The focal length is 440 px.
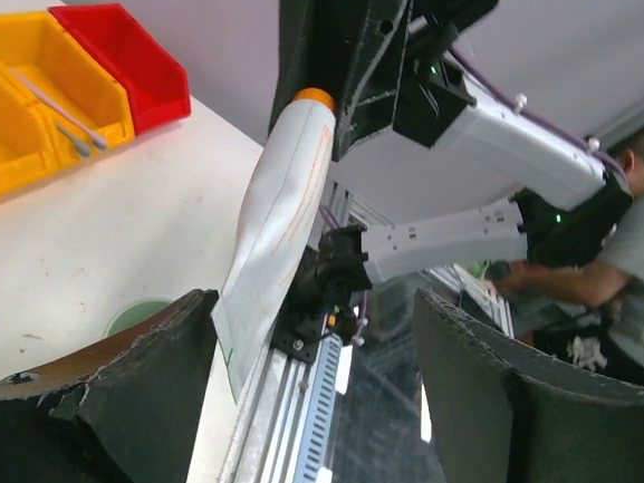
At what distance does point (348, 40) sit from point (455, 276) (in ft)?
2.602

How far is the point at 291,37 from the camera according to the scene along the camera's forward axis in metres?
0.249

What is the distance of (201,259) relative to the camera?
0.586 metres

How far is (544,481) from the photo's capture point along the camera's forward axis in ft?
0.215

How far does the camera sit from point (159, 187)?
605 millimetres

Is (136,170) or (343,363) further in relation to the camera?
(343,363)

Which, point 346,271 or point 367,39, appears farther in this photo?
point 346,271

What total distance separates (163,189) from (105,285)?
6.84 inches

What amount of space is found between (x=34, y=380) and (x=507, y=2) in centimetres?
71.4

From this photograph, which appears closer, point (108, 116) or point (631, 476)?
point (631, 476)

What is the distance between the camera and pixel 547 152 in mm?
415

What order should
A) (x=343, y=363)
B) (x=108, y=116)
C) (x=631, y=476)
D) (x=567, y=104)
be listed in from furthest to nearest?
(x=567, y=104) → (x=343, y=363) → (x=108, y=116) → (x=631, y=476)

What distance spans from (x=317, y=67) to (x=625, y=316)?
1316 millimetres

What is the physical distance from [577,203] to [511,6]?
325mm

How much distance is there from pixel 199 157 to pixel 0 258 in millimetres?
321

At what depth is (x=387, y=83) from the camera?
0.274 metres

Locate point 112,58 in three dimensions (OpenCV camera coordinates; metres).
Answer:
(-0.320, -0.280, 0.659)

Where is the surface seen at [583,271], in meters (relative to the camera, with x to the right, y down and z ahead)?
(0.746, 0.086, 1.254)

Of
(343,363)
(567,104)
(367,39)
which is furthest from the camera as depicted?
(567,104)

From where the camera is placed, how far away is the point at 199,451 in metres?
0.455

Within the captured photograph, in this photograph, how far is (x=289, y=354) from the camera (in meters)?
0.593

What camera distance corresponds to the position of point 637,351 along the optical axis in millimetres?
1161

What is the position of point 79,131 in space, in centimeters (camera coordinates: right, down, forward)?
(-29.3, -13.4, 52.0)
